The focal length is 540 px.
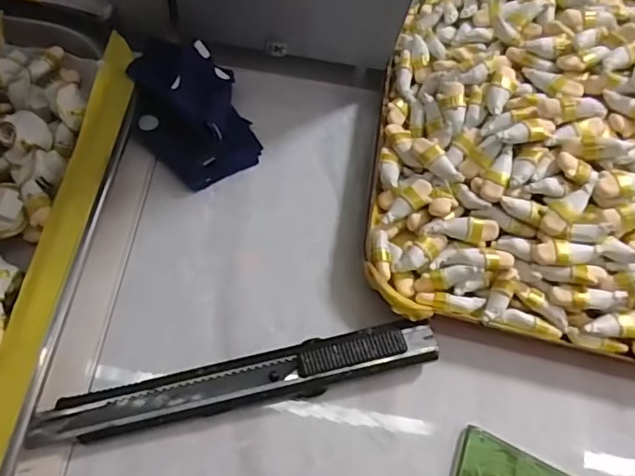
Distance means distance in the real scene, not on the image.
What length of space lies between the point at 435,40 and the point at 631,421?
0.512 ft

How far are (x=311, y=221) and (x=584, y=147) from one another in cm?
9.8

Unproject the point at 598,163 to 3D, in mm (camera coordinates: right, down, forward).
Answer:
(98, -27, 201)

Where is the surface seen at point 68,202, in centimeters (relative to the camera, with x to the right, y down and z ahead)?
(-8.4, -1.2, 17.5)

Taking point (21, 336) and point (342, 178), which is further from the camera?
point (342, 178)

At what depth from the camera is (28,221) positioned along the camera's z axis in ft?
0.583

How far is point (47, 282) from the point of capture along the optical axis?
16.3cm

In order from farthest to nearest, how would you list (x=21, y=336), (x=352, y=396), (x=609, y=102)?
1. (x=609, y=102)
2. (x=352, y=396)
3. (x=21, y=336)

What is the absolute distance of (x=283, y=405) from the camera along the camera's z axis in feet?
0.581

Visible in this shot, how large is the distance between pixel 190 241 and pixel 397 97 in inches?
3.99

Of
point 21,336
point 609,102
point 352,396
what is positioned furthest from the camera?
point 609,102

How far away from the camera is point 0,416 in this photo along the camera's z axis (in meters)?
0.147

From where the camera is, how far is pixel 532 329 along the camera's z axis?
19.0 centimetres

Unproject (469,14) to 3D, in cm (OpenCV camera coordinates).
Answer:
(6.3, -9.4, 23.2)

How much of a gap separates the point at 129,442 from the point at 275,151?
0.391ft

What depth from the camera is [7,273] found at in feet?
0.546

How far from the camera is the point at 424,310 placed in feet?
0.609

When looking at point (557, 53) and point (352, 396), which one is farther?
point (557, 53)

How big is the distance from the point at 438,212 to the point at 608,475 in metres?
0.099

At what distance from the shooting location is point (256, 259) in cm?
19.8

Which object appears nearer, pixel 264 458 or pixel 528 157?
pixel 264 458

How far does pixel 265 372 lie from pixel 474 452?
0.070m

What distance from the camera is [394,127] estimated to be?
0.214 m
